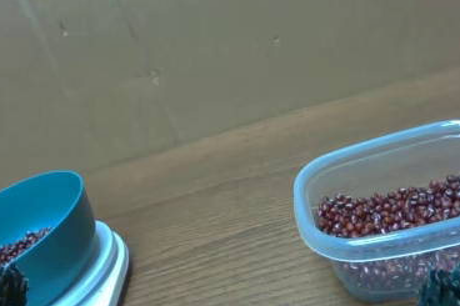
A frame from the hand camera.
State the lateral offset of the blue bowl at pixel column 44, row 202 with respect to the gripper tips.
20.1cm to the left.

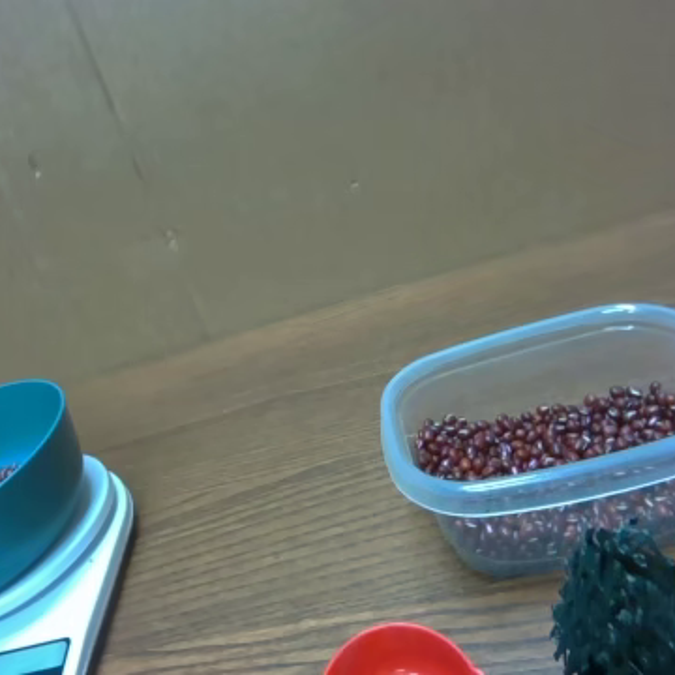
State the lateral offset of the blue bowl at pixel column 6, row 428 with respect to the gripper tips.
20.1cm to the left.

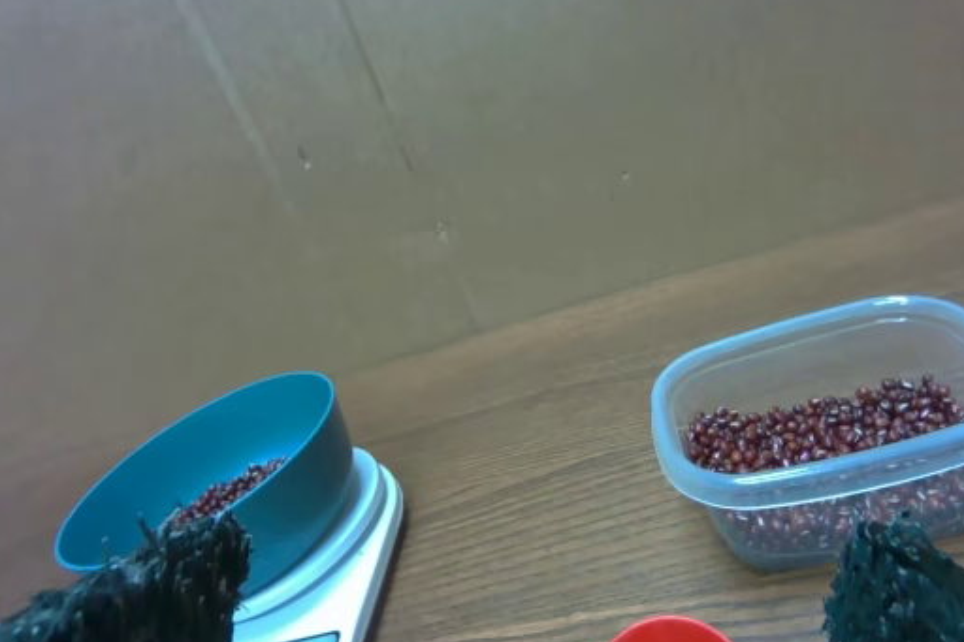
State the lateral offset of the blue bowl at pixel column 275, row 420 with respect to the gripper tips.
20.1cm to the left.

